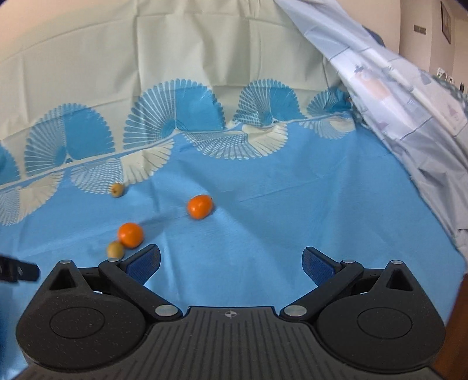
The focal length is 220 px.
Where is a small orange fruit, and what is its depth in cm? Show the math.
Position in the image: (200, 205)
Edge pixels: (189, 213), (212, 200)
Apparent size = √((212 - 189)² + (213 - 200)²) = 26 px
True size ≈ 4.0 cm
Distance = focal length × true size / apparent size = 220 × 4.0 / 26 = 33.8 cm
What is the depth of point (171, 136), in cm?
50.8
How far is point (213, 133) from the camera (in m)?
0.518
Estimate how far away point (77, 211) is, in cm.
33.8
